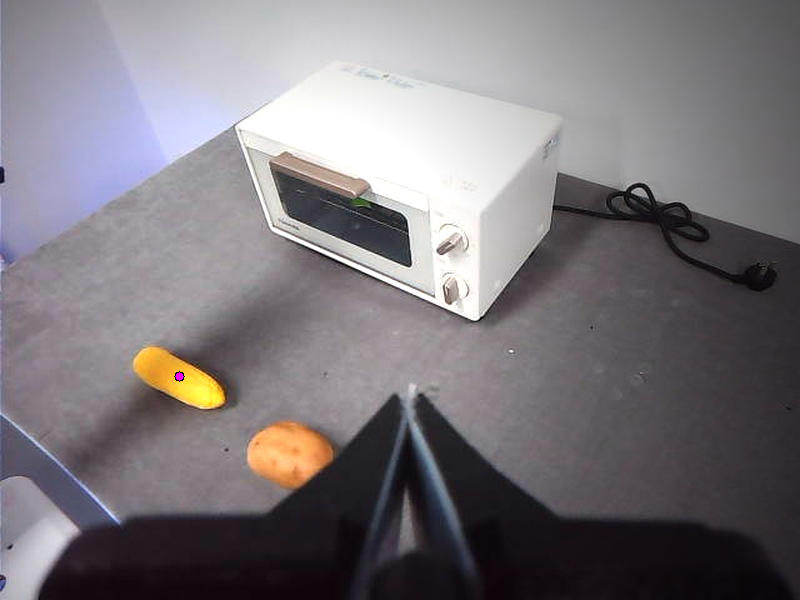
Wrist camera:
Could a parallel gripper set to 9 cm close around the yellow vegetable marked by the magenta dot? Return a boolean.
true
